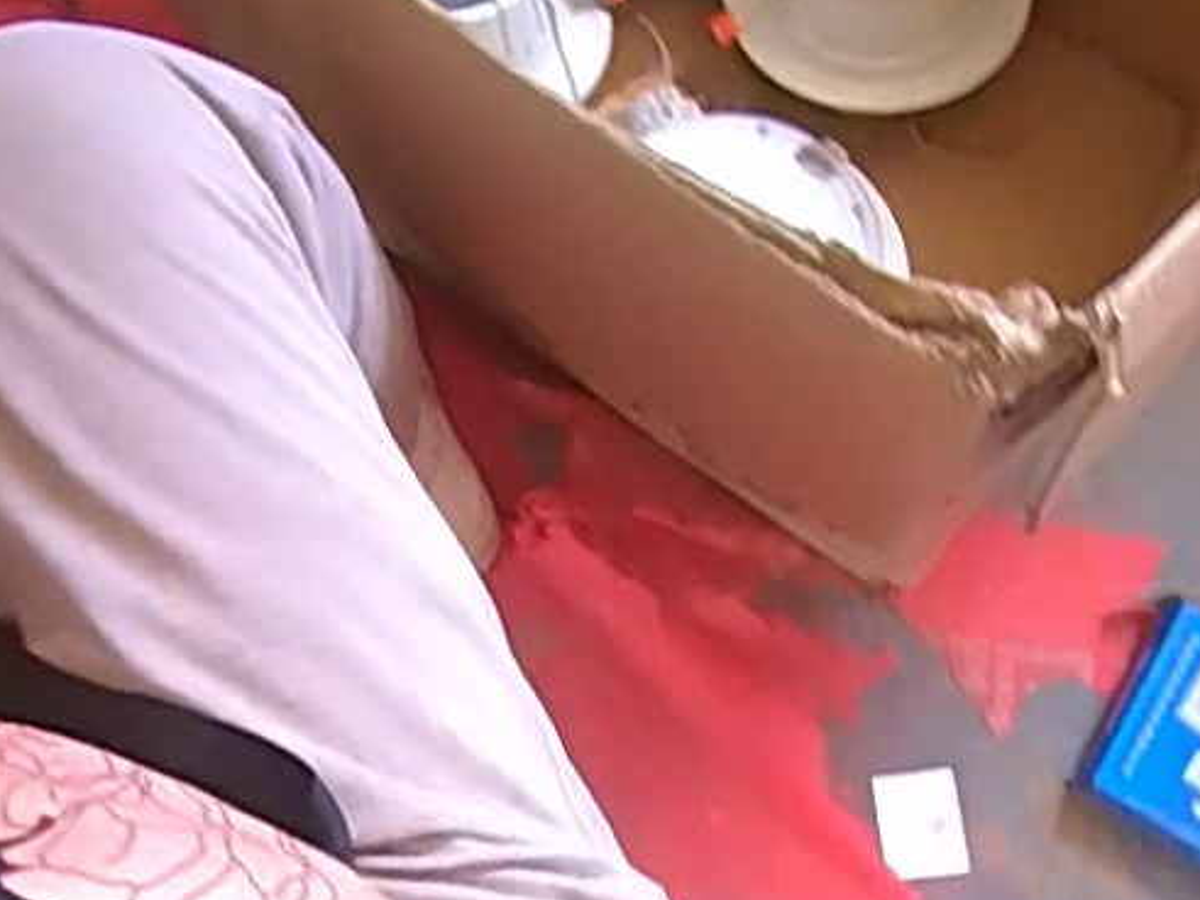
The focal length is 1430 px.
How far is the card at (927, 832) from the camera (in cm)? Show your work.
Edge pixels: (912, 770), (928, 882)
Physical size ≈ 6.2 cm
Size in pixels = √((928 − 912)² + (882 − 770)²) = 113 px
Depth = focal length × physical size ÷ size in pixels = 1430 × 6.2 ÷ 113 = 78.5 cm
